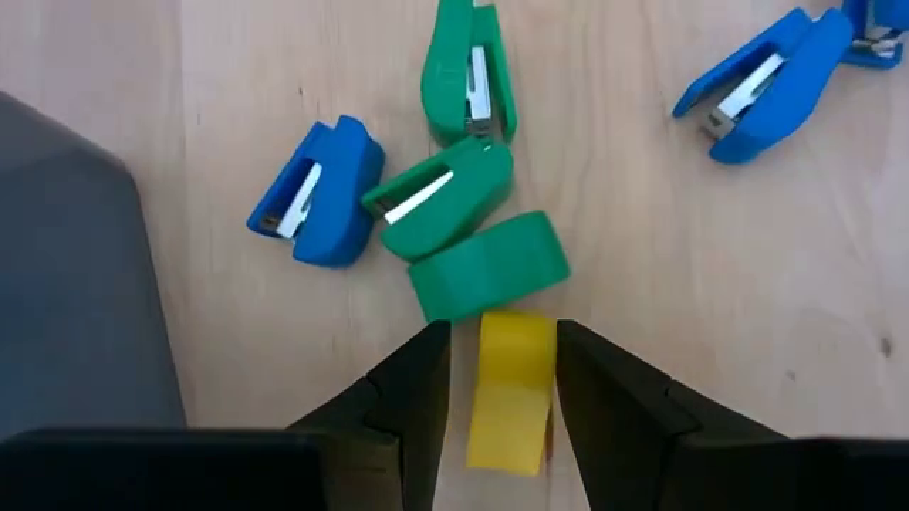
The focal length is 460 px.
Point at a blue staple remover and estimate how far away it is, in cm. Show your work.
Position in the image: (310, 213)
Opposite edges: (292, 253), (372, 138)
Apparent size = sqrt((372 - 292)^2 + (253 - 138)^2) = 140 px
Actual size ≈ 3.6 cm
Distance from the camera = focal length * actual size / apparent size = 460 * 3.6 / 140 = 11.8 cm
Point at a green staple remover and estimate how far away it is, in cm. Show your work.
Position in the image: (465, 66)
Opposite edges: (424, 73), (507, 70)
Apparent size = sqrt((507 - 424)^2 + (73 - 70)^2) = 83 px
Actual size ≈ 2.2 cm
Distance from the camera = focal length * actual size / apparent size = 460 * 2.2 / 83 = 12.2 cm
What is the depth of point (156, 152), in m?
0.14
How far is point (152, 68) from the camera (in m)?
0.14
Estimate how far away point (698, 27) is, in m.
0.13
